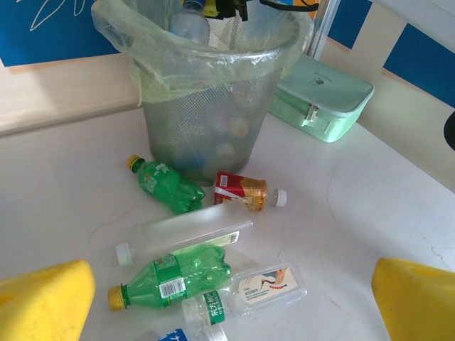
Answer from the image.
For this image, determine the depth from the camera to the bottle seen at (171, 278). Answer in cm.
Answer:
~35.2 cm
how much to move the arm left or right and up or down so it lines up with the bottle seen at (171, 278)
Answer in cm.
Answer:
7.4 cm to the left, then 20.5 cm down
